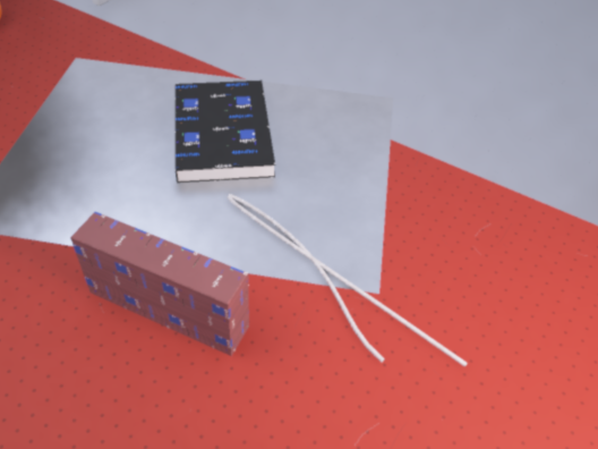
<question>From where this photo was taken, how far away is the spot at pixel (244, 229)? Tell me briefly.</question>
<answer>The camera is 67.9 cm from the spot at pixel (244, 229).</answer>
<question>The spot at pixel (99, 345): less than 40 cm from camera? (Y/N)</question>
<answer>N</answer>
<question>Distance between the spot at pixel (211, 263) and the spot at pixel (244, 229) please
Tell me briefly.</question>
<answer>15.3 cm or so.</answer>
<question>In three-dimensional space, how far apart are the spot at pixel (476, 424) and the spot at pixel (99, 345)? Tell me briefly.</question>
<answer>About 36.4 cm, straight-line.</answer>
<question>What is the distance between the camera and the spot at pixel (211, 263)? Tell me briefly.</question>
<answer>Its depth is about 53.0 cm.</answer>
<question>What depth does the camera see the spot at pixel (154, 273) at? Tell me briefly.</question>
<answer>Its depth is about 52.1 cm.</answer>
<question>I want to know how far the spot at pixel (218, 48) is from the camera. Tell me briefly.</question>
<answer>Maybe 219.7 cm.</answer>
